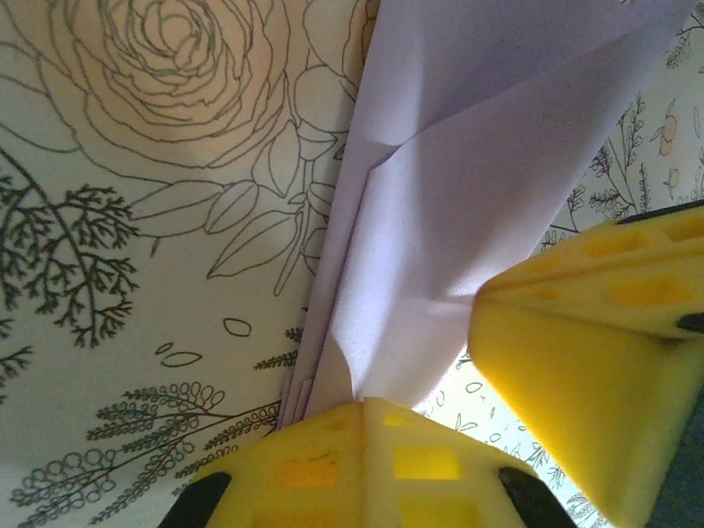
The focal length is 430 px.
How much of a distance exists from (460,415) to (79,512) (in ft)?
0.28

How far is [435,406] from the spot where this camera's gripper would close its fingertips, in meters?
0.02

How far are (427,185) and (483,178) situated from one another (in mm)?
17

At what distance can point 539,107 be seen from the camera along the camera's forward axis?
105 mm

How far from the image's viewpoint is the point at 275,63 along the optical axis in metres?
0.07

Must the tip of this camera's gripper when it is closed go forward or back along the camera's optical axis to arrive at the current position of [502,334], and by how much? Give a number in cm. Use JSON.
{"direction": "back", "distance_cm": 1.7}

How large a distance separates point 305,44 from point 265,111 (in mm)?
13

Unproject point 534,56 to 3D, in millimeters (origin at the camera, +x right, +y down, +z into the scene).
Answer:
(42, -49, 100)

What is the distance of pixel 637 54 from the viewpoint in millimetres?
125

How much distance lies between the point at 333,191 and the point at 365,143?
11 mm

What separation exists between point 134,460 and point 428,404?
0.217 ft

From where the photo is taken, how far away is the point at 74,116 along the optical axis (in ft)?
0.18

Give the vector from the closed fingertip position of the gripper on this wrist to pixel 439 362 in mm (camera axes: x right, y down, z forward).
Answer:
(19, -11, 11)

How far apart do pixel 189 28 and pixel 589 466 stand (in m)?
0.09

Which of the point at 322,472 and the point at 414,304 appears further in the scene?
the point at 414,304

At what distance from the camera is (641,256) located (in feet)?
0.24

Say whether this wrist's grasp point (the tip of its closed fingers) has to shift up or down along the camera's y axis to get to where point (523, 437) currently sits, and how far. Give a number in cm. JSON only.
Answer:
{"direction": "down", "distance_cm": 2.1}

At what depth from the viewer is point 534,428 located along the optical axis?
73 mm

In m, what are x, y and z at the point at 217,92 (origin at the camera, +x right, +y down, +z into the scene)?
(-0.021, -0.026, 0.065)

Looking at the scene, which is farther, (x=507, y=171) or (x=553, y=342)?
(x=507, y=171)

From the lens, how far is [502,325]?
0.08 meters

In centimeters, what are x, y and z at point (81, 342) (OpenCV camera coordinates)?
(-4.0, 1.1, 6.2)

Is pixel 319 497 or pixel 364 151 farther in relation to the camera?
pixel 364 151

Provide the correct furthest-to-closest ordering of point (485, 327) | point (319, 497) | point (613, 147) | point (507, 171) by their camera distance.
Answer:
point (613, 147) > point (507, 171) > point (485, 327) > point (319, 497)

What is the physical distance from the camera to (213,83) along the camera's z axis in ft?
0.21

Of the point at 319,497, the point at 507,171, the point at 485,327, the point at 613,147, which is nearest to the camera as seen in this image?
the point at 319,497

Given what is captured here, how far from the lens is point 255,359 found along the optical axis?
0.08 m
